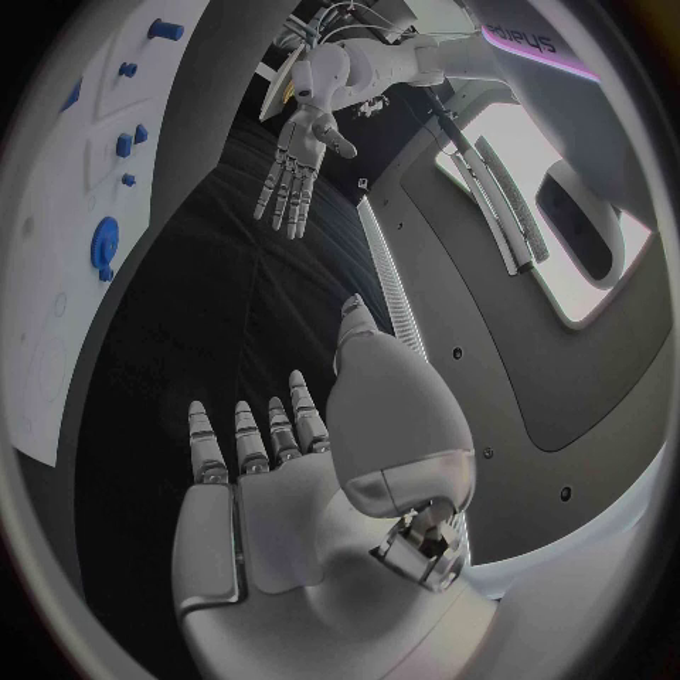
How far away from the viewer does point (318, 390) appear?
794 mm
